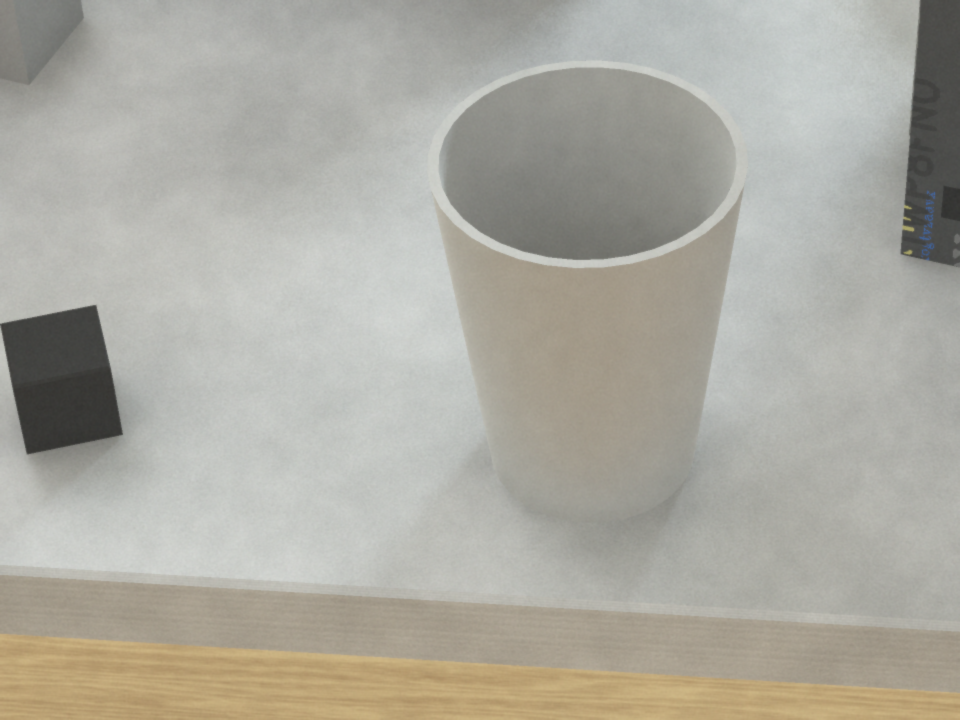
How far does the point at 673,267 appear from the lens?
2.427 feet

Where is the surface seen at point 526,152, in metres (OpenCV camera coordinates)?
(0.013, -0.058, 0.802)

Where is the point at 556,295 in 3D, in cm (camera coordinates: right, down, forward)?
(2.0, -1.7, 74.1)

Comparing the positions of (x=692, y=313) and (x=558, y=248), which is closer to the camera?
(x=692, y=313)

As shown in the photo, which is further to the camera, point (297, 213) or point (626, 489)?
point (297, 213)

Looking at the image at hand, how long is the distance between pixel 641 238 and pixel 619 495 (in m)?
0.074

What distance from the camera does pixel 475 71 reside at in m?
0.966

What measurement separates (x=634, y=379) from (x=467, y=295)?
5.0 cm

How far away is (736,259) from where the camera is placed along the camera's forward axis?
0.893 metres

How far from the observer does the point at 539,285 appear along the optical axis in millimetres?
739

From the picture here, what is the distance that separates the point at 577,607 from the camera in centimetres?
79.6

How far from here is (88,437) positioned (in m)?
0.845

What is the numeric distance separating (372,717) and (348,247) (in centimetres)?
105.8

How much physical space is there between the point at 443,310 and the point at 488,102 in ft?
0.369

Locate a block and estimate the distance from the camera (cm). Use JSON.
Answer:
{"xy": [61, 379], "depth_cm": 82.7}

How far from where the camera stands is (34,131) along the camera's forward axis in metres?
0.952

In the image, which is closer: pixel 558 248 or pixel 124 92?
pixel 558 248

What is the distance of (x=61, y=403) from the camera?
2.733ft
